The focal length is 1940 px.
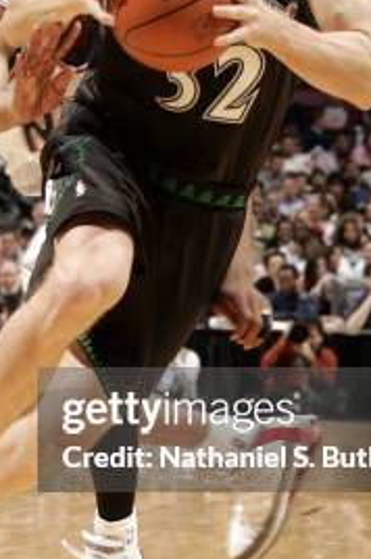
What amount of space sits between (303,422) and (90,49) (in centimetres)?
240

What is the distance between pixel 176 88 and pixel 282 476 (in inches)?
43.8

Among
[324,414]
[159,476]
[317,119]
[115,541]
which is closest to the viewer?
[115,541]

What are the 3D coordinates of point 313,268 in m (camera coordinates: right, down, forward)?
(1.01, -0.09, 15.31)

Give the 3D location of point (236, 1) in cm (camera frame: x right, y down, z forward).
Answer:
(10, -57, 395)

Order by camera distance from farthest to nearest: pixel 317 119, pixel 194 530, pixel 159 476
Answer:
pixel 317 119 > pixel 159 476 > pixel 194 530

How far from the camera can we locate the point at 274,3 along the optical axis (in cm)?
442

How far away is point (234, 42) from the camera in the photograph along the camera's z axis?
3.89 meters

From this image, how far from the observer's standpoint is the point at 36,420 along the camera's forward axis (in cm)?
456

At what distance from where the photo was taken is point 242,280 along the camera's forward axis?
4902 mm

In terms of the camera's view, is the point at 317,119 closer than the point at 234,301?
No

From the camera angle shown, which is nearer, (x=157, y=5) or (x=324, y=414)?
(x=157, y=5)

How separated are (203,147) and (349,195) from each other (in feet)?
45.4

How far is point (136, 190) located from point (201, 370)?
9495mm

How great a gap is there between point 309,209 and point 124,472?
1211 cm

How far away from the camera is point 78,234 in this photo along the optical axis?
13.9 feet

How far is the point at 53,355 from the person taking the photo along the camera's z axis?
4177mm

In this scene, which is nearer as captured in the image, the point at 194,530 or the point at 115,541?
the point at 115,541

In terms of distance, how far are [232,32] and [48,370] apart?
918mm

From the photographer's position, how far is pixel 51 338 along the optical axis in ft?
13.6

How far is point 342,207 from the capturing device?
1795 cm

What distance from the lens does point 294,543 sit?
6547 mm

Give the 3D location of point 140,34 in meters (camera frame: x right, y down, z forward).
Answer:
(-0.09, -0.51, 4.00)
